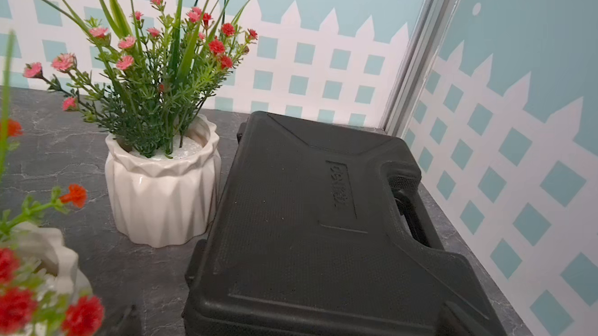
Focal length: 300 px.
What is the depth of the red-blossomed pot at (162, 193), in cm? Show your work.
True size ~ 8.6 cm
Opposite edges: (109, 198), (219, 172)
Size in the image = sqrt((219 - 109)**2 + (198 - 172)**2) = 113 px
Depth = focal length * true size / size in the image = 300 * 8.6 / 113 = 22.8 cm
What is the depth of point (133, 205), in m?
0.228
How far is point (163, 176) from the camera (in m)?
0.221
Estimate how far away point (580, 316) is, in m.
0.264
